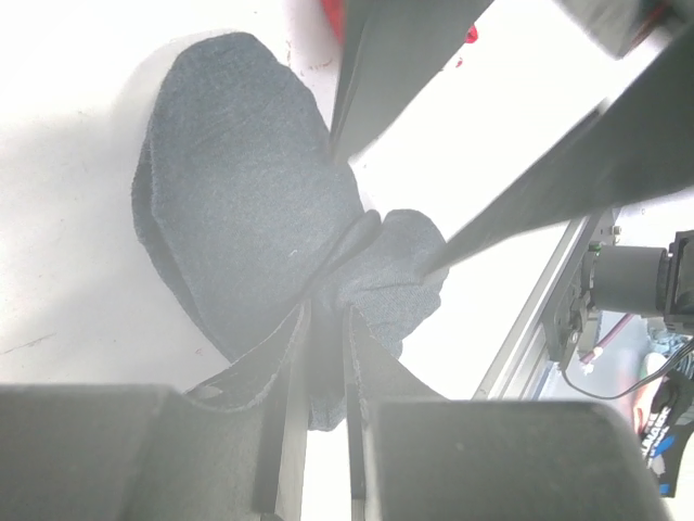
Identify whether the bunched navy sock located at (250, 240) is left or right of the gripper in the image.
left

